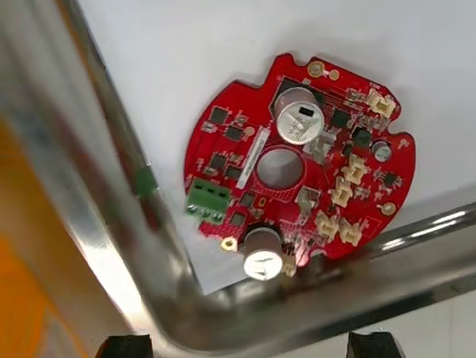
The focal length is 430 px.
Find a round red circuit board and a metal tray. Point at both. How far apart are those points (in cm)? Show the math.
Round red circuit board: pixel (297, 164), depth ≈ 17.3 cm
Metal tray: pixel (330, 319), depth ≈ 18.7 cm
Difference in the image plane ≈ 7.0 cm
Depth difference = 18.7 - 17.3 = 1.4 cm
Total distance = sqrt(difference in the image plane^2 + depth difference^2) = sqrt(7.0^2 + 1.4^2) = 7.1 cm
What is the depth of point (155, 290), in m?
0.171
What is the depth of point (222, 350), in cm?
18.4
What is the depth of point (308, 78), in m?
0.155
